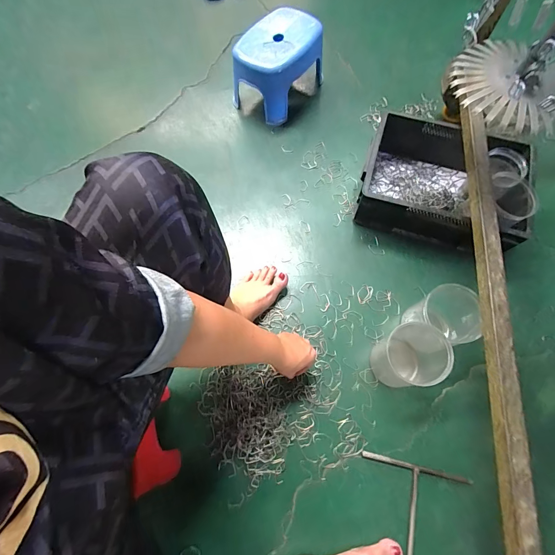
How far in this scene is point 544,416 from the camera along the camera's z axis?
60.7 centimetres

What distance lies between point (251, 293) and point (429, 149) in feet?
1.930

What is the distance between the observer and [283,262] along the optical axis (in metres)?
0.703

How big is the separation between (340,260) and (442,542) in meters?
0.535

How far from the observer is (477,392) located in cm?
61.5

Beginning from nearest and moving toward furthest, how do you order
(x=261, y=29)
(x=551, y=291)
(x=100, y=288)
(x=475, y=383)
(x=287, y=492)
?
(x=100, y=288) → (x=287, y=492) → (x=475, y=383) → (x=551, y=291) → (x=261, y=29)

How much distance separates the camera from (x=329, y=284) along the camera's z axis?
0.687 meters

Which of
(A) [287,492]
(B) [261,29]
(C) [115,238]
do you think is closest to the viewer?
(C) [115,238]

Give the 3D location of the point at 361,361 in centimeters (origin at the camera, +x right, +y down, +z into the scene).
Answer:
(16.9, 17.1, 63.1)

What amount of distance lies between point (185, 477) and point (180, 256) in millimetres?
463

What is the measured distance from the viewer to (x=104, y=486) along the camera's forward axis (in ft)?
0.752

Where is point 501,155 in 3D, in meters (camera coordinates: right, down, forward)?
(0.491, -0.266, 0.684)

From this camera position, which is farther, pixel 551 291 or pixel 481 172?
pixel 551 291

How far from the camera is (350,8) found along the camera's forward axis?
1.127m

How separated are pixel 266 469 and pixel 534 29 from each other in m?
0.875

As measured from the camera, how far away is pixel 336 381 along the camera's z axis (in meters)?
0.617

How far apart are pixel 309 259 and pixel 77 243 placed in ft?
1.797

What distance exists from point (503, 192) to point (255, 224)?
56.2cm

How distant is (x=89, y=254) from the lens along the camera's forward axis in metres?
0.210

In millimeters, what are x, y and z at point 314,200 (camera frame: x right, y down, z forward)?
(93, -190, 775)

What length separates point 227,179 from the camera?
2.580 feet

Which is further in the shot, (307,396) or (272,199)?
(272,199)

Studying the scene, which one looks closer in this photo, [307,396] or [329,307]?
[307,396]
